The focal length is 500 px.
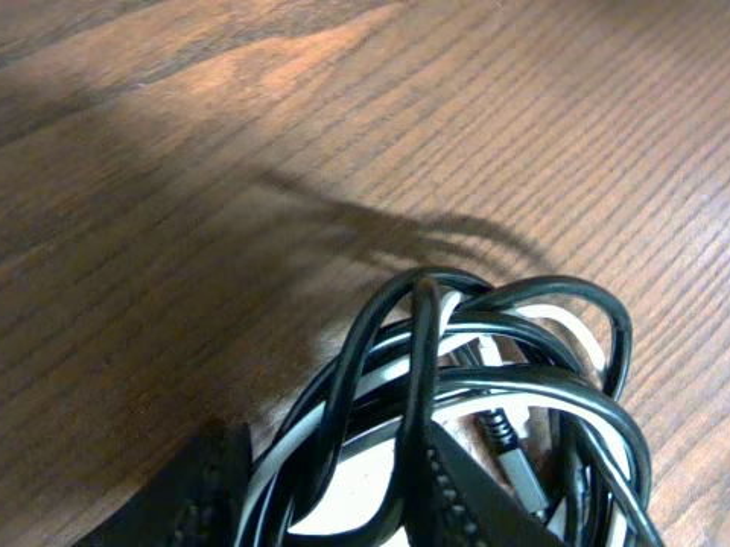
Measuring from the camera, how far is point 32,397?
95 millimetres

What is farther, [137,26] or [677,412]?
[677,412]

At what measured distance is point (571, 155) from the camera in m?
0.148

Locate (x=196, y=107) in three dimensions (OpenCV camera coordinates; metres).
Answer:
(-0.038, -0.037, 0.108)

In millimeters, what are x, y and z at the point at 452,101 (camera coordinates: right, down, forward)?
(23, -46, 133)

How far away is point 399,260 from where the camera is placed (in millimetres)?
127

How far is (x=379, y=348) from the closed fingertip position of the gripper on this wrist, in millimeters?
23

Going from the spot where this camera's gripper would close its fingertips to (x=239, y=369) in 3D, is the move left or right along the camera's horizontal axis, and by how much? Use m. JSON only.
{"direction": "left", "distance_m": 0.020}

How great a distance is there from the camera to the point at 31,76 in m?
0.095

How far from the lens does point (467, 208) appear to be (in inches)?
5.30

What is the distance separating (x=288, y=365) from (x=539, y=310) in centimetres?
6.4

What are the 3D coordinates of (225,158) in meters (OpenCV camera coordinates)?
(-0.032, -0.026, 0.110)

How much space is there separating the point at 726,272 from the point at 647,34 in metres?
0.082

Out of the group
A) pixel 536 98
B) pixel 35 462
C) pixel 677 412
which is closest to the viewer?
pixel 35 462

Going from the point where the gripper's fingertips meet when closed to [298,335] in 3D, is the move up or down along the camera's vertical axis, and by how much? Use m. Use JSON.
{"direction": "up", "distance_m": 0.019}

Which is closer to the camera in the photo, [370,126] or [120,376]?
[120,376]

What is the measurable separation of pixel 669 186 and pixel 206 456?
0.524 feet

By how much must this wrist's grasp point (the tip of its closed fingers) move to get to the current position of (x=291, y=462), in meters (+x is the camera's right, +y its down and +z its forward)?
(-0.005, 0.002, -0.002)

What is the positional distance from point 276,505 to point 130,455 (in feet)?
0.116

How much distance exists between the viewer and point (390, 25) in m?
0.126

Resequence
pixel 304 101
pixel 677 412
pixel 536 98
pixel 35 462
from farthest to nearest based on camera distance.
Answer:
1. pixel 677 412
2. pixel 536 98
3. pixel 304 101
4. pixel 35 462

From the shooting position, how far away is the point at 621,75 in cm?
15.5

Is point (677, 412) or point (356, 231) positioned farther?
point (677, 412)

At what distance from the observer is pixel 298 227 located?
117mm

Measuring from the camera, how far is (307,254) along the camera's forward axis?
11.8 cm

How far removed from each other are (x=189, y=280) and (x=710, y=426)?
0.172m

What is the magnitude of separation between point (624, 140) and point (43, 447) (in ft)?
0.570
